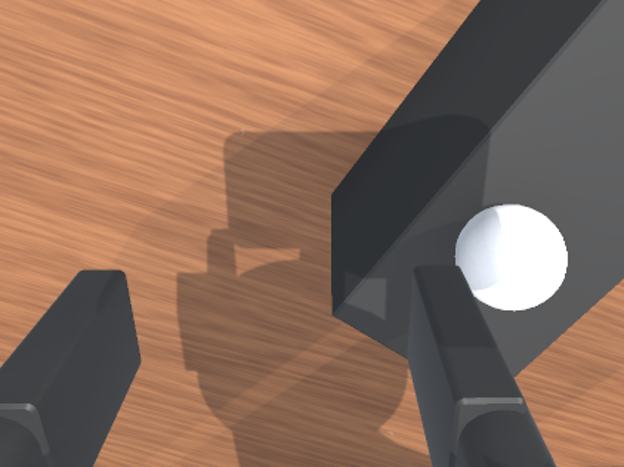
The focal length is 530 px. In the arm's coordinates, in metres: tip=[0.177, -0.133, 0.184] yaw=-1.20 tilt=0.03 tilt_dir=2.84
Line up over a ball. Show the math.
Ball: at (512, 257)
Where the gripper would land: (302, 128)
Error right in the picture ≈ 0.050 m
Error up in the picture ≈ 0.003 m
Picture right, in the arm's axes = (cos(yaw), sin(yaw)) = (cos(-1.20), sin(-1.20)) = (0.362, -0.932)
Picture up, in the arm's axes = (-sin(yaw), cos(yaw)) = (0.932, 0.362)
Move = error right × picture right + error up × picture up = 0.050 × (0.362, -0.932) + 0.003 × (0.932, 0.362) = (0.021, -0.046) m
New position = tip + move = (0.177, -0.133) + (0.021, -0.046) = (0.198, -0.179) m
Distance to move = √(0.021² + (-0.046)²) = 0.051 m
Lined up to begin with (within 0.02 m)? 0.051 ≥ 0.02, so no
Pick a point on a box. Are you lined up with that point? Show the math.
Box: at (549, 130)
Where the gripper would land: (302, 128)
Error right in the picture ≈ 0.063 m
Error up in the picture ≈ 0.025 m
Picture right, in the arm's axes = (cos(yaw), sin(yaw)) = (cos(-1.20), sin(-1.20)) = (0.362, -0.932)
Picture up, in the arm's axes = (-sin(yaw), cos(yaw)) = (0.932, 0.362)
Move = error right × picture right + error up × picture up = 0.063 × (0.362, -0.932) + 0.025 × (0.932, 0.362) = (0.046, -0.050) m
New position = tip + move = (0.177, -0.133) + (0.046, -0.050) = (0.223, -0.183) m
Distance to move = √(0.046² + (-0.050)²) = 0.068 m
Lined up (within 0.02 m)? 0.068 ≥ 0.02, so no
